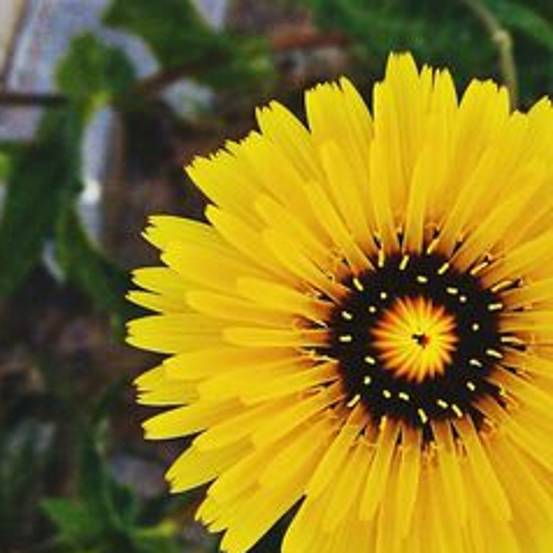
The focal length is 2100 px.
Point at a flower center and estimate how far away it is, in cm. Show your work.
Location: (414, 338)
Edges: (331, 310), (496, 365)
Apparent span = √((496 - 331)² + (365 - 310)²) = 174 px
Physical span ≈ 1.4 cm
Distance from the camera = focal length · physical span / apparent span = 2100 · 1.4 / 174 = 16.9 cm
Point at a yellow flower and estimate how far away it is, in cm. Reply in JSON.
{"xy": [407, 340], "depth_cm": 17.0}
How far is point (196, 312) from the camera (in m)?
0.167
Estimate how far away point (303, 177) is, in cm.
16.6
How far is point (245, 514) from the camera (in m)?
0.167
